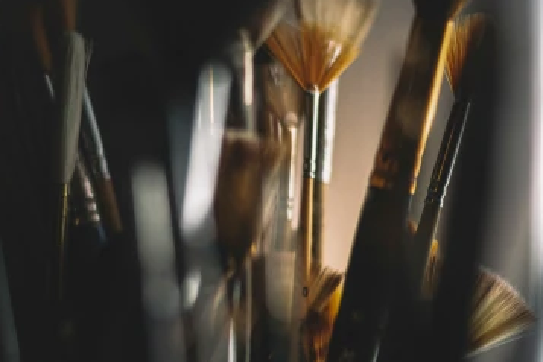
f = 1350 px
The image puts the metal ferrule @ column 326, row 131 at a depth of 367 millimetres.
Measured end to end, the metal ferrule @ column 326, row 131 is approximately 28 millimetres.
